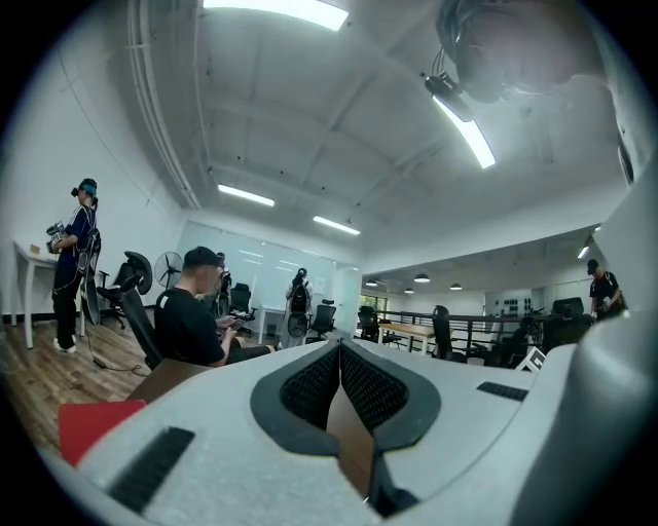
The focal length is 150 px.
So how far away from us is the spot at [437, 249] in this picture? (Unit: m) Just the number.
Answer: 3.00
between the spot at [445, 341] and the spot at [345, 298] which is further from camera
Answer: spot at [345, 298]
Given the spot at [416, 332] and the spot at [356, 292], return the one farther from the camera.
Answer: spot at [356, 292]
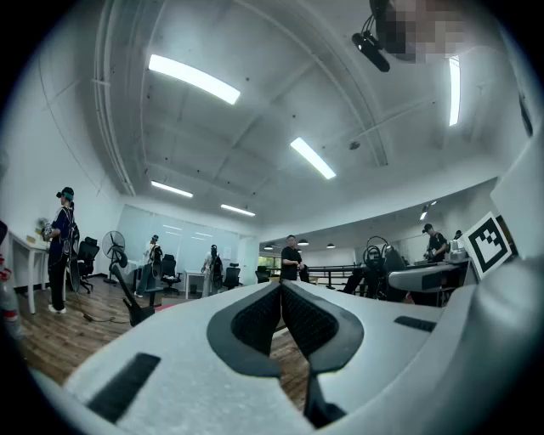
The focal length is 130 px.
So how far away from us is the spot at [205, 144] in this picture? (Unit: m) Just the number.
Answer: 2.59
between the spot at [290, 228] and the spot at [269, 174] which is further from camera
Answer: spot at [290, 228]
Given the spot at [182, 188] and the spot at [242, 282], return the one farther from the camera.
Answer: spot at [242, 282]
